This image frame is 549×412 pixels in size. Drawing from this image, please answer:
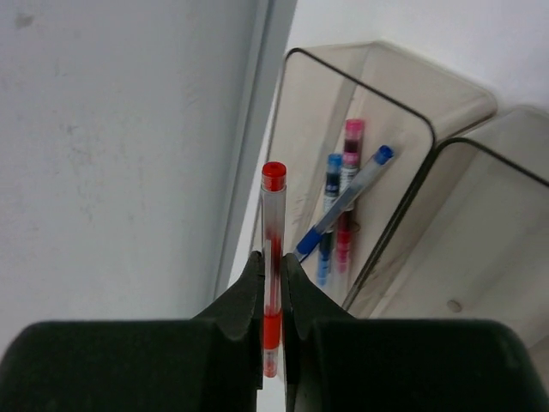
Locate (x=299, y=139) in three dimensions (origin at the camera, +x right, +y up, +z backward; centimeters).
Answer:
(1.4, 5.1, -24.4)

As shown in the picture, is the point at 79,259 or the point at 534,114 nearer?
the point at 534,114

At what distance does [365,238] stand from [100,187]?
23.9cm

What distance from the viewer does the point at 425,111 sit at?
0.167m

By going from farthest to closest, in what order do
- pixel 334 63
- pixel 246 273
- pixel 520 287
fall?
pixel 334 63 > pixel 520 287 > pixel 246 273

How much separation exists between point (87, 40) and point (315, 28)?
0.484 feet

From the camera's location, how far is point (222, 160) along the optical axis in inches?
14.67

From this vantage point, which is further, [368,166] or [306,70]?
[306,70]

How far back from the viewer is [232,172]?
1.235 ft

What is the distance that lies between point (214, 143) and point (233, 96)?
5.9 cm

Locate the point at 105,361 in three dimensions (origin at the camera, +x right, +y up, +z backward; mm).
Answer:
(-17, -14, -32)

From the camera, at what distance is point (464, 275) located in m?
0.187

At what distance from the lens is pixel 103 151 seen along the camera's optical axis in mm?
282

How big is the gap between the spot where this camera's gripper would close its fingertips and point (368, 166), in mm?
80

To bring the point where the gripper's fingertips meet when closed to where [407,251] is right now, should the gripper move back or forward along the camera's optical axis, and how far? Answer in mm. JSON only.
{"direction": "forward", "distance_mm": 57}

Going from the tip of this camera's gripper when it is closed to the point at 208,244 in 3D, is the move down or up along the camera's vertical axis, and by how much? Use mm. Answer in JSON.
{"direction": "down", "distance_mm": 28}

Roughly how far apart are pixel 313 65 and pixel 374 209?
9.9 cm

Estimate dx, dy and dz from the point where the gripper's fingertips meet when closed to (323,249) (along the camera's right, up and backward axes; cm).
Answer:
(3.5, -0.8, -10.5)

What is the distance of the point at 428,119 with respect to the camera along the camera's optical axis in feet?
0.540

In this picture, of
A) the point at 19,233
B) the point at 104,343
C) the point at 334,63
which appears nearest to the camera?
the point at 104,343

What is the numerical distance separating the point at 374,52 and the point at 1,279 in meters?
0.362

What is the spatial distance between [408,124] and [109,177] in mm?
257

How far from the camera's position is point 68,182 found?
0.281 meters

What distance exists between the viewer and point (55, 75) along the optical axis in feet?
0.719

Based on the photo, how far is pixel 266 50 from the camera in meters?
0.267

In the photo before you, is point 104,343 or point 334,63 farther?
point 334,63

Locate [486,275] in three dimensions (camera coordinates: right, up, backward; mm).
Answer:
(109, -35, -177)
